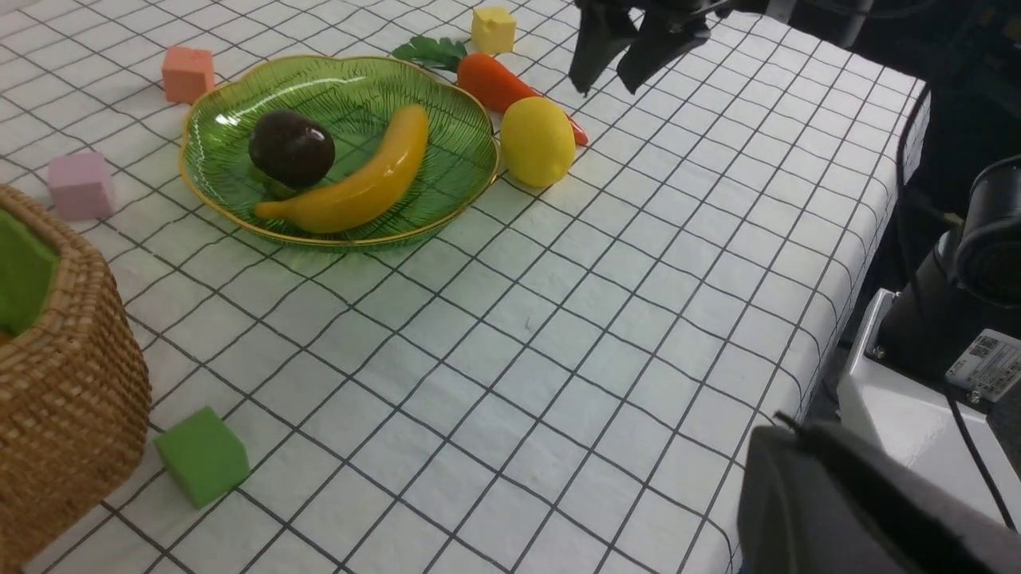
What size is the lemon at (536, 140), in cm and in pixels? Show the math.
Real size ≈ 7.4 cm
Edges: (529, 97), (545, 186)
Apparent size = √((545 − 529)² + (186 − 97)²) = 90 px
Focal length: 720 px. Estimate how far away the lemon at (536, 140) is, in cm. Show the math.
Depth = focal length × real size / apparent size = 720 × 7.4 / 90 = 59.2 cm
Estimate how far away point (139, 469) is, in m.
0.42
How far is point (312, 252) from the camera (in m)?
0.56
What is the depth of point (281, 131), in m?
0.55
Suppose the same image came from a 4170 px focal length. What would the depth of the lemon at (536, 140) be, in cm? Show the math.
Depth = focal length × real size / apparent size = 4170 × 7.4 / 90 = 342.9 cm
